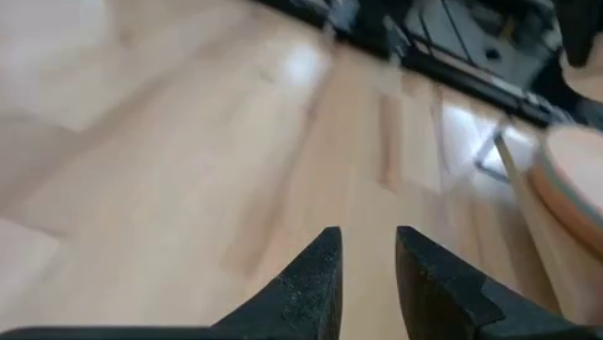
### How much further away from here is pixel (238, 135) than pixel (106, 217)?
About 3.8 inches.

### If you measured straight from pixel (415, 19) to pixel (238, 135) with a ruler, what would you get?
About 15.9 inches.

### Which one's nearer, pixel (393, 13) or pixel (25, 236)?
Pixel (25, 236).

